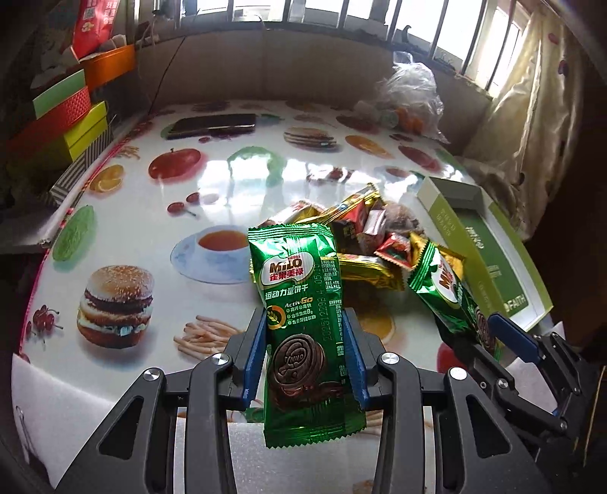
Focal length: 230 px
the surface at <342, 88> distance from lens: 49.9 cm.
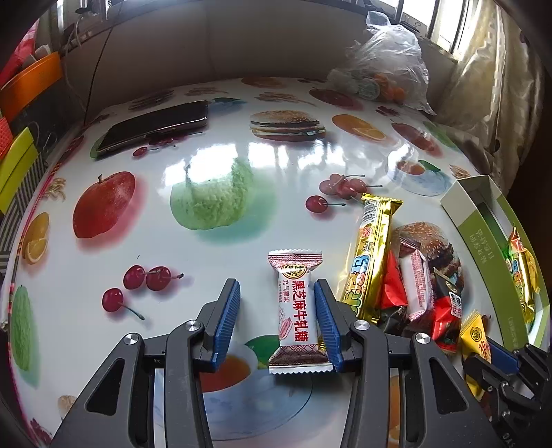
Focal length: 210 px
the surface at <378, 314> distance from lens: 10.2 cm.
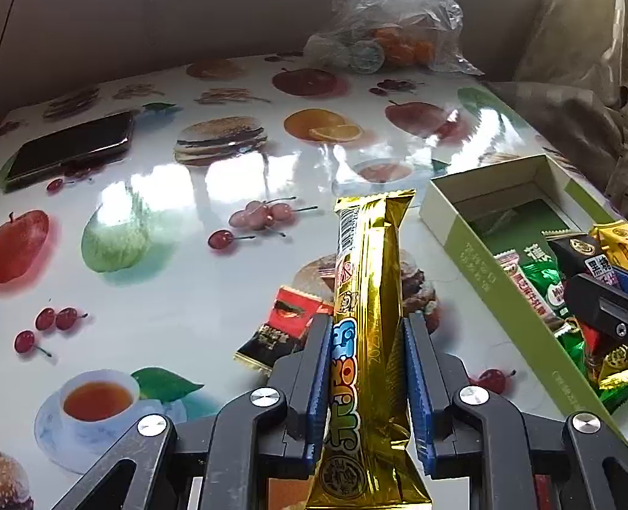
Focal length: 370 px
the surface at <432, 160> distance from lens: 33.9 cm.
